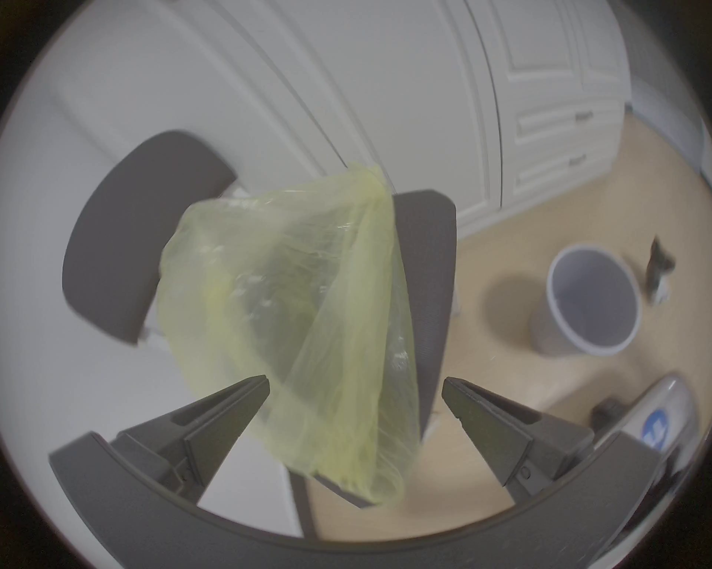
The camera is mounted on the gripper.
Give me the depth of the surface at (235, 139).
11.6 in
The surface at (486, 165) — depth?
16.3 in
checking depth order, the surface at (479, 382) or the surface at (450, 127) nearer the camera?
the surface at (450, 127)
